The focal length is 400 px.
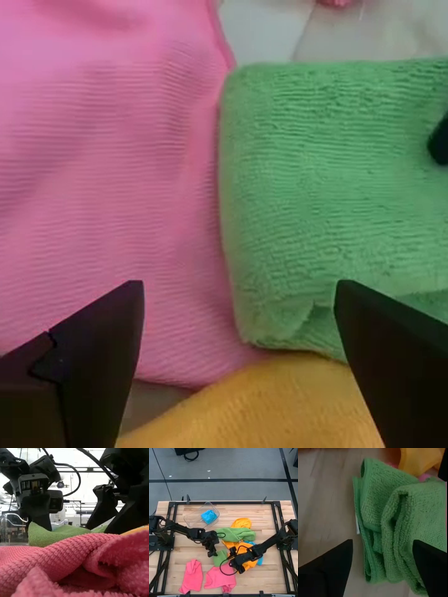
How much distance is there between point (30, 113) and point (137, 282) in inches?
3.27

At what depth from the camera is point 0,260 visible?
0.126 m

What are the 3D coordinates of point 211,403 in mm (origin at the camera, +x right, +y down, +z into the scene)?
(-4, 57, 128)

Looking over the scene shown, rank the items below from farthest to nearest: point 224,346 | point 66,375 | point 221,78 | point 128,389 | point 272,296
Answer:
1. point 221,78
2. point 224,346
3. point 272,296
4. point 128,389
5. point 66,375

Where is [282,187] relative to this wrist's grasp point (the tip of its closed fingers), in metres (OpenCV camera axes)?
(0.013, -0.031, 0.027)

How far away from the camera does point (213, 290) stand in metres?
0.148

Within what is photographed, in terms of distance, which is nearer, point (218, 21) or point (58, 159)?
point (58, 159)

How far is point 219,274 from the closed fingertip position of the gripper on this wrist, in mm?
42

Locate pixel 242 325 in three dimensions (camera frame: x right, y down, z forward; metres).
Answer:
(0.006, 0.033, 0.132)

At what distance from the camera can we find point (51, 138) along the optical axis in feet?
0.473

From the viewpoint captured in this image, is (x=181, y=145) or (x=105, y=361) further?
(x=181, y=145)

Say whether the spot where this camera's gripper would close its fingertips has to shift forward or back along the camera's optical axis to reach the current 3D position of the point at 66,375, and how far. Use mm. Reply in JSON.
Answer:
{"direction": "back", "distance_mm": 50}

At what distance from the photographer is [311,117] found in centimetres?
14.8

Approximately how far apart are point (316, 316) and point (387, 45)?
184 millimetres

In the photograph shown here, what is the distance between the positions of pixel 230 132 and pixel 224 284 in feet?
0.186

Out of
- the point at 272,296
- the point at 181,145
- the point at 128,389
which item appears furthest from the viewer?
the point at 181,145

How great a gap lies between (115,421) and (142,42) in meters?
0.150

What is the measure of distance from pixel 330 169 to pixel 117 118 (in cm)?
8.3

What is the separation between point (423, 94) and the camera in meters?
0.153

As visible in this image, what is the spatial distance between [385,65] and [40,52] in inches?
5.22

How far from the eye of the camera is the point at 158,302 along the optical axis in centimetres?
13.9

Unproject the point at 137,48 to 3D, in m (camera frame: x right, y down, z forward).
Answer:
(-0.037, -0.075, 0.171)

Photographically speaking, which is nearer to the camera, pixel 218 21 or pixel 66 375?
pixel 66 375

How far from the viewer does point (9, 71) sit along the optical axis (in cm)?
14.5

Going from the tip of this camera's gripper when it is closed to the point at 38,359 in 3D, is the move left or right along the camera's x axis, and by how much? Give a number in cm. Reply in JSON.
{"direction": "left", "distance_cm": 3.5}

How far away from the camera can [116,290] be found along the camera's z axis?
0.096 meters

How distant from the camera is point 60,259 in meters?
0.132
